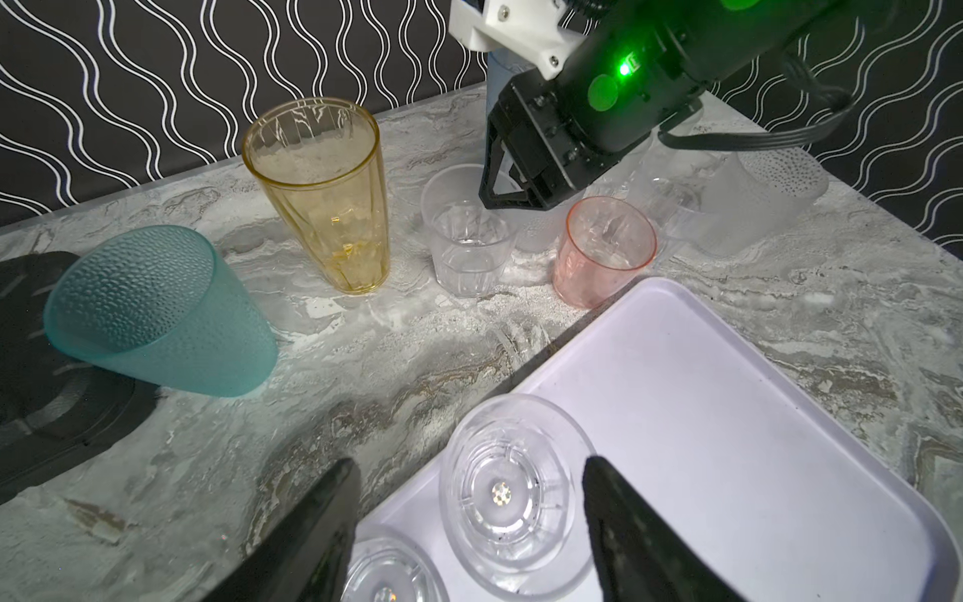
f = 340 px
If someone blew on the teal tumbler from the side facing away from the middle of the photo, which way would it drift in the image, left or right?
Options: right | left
right

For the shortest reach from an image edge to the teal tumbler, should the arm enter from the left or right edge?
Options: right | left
left

